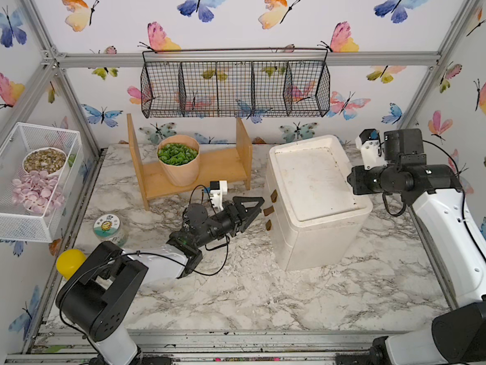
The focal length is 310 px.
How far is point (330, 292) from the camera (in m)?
0.882
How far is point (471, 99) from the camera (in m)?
0.843
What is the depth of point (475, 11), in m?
0.834
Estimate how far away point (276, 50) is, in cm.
96.9
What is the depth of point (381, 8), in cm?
87.0
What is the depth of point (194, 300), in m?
0.873
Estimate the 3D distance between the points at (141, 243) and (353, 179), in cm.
65.6
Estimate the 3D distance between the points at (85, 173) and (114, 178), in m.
0.155
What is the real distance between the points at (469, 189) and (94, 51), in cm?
116.7
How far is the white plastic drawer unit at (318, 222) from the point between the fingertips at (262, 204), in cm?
14.9
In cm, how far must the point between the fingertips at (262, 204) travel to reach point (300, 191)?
10.7
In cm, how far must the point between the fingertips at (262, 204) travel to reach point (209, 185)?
14.7
